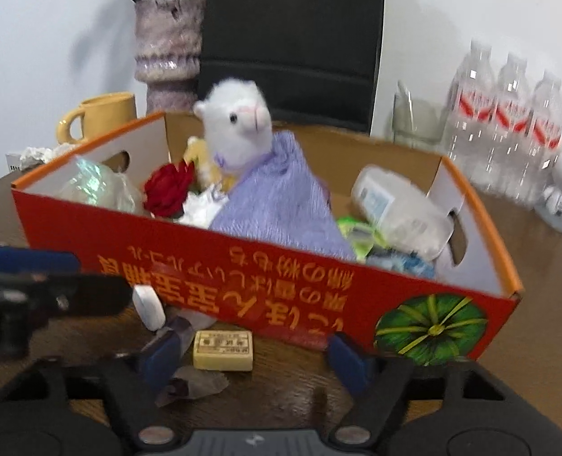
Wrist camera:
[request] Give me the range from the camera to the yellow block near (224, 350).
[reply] 16.6 cm
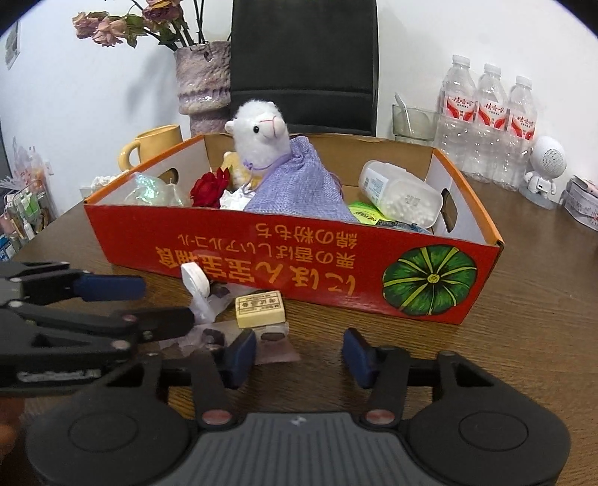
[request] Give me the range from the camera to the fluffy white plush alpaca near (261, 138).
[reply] 23.2 cm
